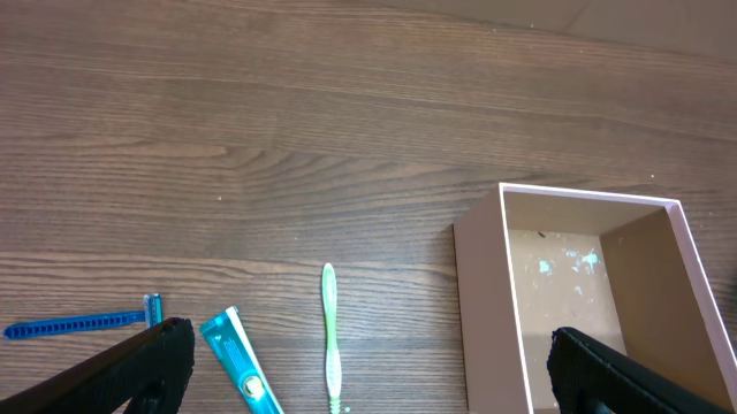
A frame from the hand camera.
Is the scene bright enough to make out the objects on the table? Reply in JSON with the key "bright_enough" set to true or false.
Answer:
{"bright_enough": true}
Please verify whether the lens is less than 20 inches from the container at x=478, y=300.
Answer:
yes
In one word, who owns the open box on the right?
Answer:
Unknown
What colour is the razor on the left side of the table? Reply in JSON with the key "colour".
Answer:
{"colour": "blue"}
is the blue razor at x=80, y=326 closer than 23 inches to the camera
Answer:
yes
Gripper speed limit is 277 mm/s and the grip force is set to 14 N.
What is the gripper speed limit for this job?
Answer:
The gripper speed limit is 277 mm/s.
